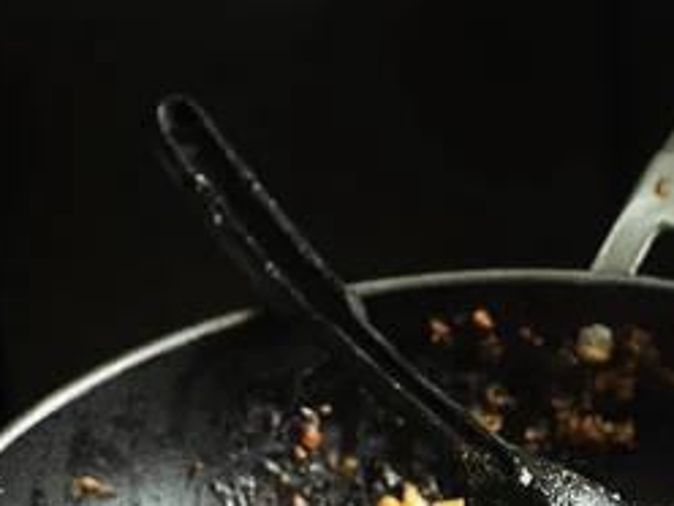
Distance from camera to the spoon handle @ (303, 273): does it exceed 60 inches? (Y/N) N
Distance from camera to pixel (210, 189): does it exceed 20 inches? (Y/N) Y
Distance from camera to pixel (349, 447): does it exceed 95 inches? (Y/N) N
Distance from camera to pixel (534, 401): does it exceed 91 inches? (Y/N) N
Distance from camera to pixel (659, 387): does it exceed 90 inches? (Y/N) N
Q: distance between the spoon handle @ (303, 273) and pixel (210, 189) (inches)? 1.6 inches
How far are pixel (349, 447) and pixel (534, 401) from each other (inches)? 2.5 inches
